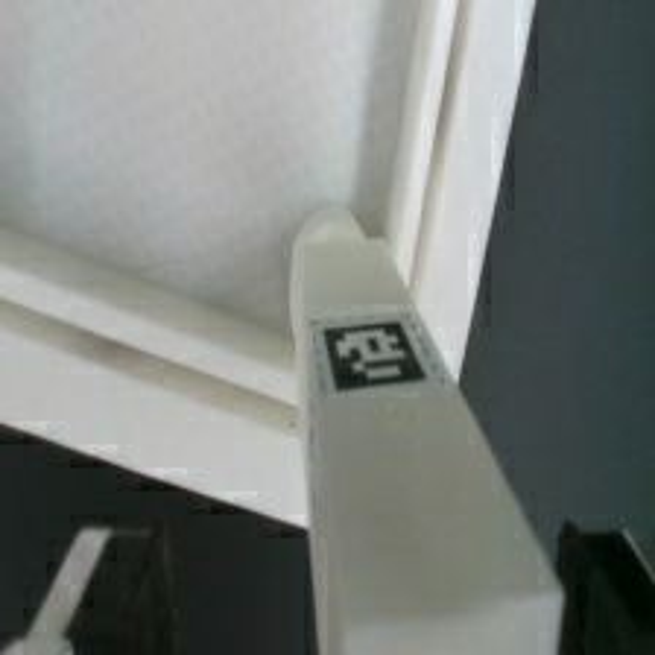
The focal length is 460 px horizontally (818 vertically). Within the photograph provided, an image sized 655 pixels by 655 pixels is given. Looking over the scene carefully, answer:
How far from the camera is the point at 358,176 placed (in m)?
0.183

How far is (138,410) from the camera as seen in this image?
16.5 cm

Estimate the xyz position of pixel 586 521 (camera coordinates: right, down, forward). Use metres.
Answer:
(0.122, 0.054, 0.222)

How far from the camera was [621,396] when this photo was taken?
0.701ft

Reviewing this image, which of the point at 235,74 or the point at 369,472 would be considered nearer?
the point at 369,472

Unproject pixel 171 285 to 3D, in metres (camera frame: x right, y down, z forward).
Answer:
(-0.064, -0.008, 0.185)

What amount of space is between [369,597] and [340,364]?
4.4 cm

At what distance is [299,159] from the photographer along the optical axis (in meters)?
0.181

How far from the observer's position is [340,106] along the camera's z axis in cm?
17.8

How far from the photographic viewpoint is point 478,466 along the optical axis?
7.9 centimetres

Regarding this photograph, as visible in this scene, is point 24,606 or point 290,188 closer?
point 290,188

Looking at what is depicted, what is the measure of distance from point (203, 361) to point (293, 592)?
84 mm

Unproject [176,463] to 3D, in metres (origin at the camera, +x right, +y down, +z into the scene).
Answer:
(-0.057, 0.029, 0.169)

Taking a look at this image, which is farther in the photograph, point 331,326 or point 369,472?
point 331,326

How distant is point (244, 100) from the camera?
0.176 metres

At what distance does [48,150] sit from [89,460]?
7.2 cm

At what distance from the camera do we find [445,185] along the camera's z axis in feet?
0.529

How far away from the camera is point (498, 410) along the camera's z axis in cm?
20.9

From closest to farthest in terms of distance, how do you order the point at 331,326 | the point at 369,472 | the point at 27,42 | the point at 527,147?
1. the point at 369,472
2. the point at 331,326
3. the point at 27,42
4. the point at 527,147

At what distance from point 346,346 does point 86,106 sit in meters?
0.124

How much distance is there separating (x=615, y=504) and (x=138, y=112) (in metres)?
0.233

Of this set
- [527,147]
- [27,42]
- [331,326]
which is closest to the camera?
[331,326]

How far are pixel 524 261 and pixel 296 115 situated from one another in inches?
4.07
